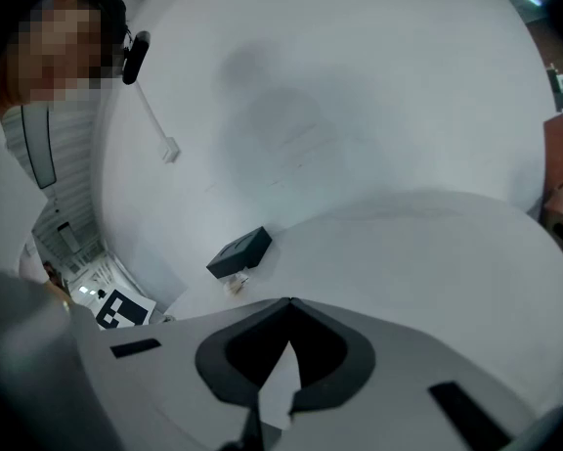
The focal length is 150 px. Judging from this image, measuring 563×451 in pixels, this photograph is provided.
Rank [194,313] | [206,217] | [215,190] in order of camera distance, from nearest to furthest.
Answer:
[194,313]
[215,190]
[206,217]

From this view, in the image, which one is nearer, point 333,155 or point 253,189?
point 333,155

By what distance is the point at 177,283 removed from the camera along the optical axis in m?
1.184

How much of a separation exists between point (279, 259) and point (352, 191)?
12.09 inches

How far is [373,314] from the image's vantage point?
0.462 ft

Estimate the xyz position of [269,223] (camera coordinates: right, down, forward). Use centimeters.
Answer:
(-4.8, -0.8, 57.7)

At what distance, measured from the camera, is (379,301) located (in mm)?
148

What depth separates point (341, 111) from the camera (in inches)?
13.37

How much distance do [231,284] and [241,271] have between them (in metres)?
0.095

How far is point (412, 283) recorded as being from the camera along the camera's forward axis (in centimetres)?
13.7

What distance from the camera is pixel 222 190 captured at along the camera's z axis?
1.872 feet

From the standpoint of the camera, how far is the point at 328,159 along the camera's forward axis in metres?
0.414

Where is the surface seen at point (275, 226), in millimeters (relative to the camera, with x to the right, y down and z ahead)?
(-25, 4, 576)

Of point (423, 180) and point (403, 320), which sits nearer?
point (403, 320)

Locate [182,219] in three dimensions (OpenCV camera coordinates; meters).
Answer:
(-0.539, -0.033, 0.729)

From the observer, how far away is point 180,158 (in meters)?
0.560

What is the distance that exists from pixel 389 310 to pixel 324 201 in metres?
0.388

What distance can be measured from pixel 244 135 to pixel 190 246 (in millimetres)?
702

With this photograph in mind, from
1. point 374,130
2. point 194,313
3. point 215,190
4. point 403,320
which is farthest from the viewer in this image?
point 215,190

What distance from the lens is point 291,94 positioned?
1.161 feet

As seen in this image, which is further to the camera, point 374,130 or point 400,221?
point 374,130

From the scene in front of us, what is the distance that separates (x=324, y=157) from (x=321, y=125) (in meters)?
0.093

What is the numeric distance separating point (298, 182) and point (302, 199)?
58 mm
